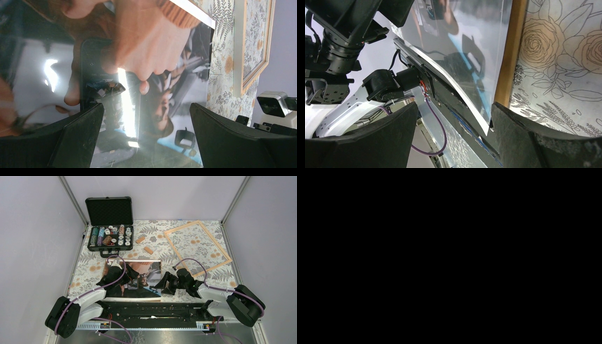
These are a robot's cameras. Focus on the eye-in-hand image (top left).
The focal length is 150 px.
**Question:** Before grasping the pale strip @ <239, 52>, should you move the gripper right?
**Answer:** Yes

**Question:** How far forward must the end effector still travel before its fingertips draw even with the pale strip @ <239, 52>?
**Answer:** Approx. 22.9 cm

